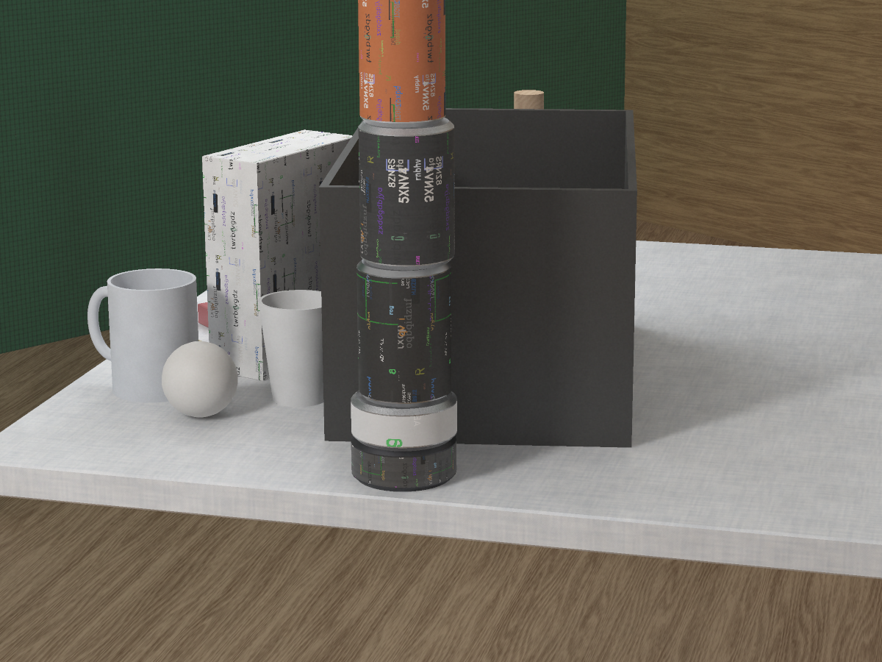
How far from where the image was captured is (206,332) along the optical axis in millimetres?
2089

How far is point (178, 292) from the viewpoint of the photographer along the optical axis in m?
1.85

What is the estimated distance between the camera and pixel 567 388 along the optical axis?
1.74 meters

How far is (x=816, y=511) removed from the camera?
1600 millimetres

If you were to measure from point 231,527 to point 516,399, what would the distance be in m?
2.07

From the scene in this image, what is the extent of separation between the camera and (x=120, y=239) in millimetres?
4966

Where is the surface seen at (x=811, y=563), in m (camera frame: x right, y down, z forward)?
(0.278, 0.174, 1.557)

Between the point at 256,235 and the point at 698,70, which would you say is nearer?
the point at 256,235

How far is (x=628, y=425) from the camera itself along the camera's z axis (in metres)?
1.74

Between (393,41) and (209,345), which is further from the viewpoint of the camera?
(209,345)

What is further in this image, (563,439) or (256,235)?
(256,235)

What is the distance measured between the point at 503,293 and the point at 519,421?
0.367ft

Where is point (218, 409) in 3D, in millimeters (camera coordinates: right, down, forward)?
(-194, 68, 1814)

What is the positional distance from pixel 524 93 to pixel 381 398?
552 mm

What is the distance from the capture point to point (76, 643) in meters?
3.27

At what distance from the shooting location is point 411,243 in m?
1.59

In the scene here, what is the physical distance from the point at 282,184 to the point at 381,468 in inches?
14.82
